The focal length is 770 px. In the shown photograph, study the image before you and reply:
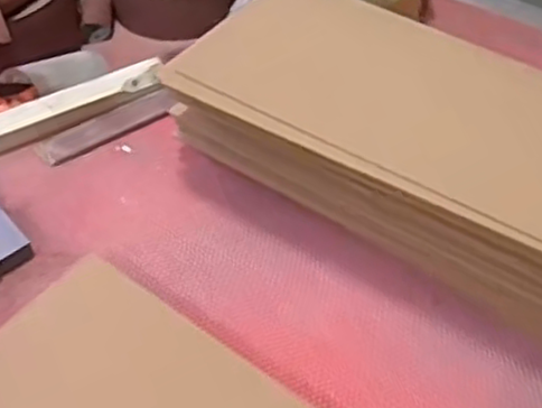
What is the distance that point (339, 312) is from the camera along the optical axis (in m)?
0.797

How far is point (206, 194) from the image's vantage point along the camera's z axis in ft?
3.014

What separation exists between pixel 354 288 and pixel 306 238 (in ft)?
0.275

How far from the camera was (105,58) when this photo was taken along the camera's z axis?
1086mm

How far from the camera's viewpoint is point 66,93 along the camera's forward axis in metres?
1.007

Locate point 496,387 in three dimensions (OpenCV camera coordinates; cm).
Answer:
(21.3, 17.0, 74.2)

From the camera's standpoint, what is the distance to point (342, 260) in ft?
2.780

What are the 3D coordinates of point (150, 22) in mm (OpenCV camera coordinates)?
(-177, -267, 1123)

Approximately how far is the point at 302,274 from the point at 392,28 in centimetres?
29.0

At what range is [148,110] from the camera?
3.356 feet

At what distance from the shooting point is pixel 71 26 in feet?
3.769

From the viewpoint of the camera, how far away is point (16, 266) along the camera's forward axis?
86.2cm

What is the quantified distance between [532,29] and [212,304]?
0.642 m

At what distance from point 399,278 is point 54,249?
0.383 meters

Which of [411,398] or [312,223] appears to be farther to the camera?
[312,223]

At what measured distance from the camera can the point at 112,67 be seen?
1.088 m

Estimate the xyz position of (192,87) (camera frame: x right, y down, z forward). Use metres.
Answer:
(-0.082, -0.122, 0.800)

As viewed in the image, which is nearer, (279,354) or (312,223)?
(279,354)

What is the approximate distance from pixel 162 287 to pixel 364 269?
21.5 centimetres

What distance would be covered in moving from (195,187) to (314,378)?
0.286m
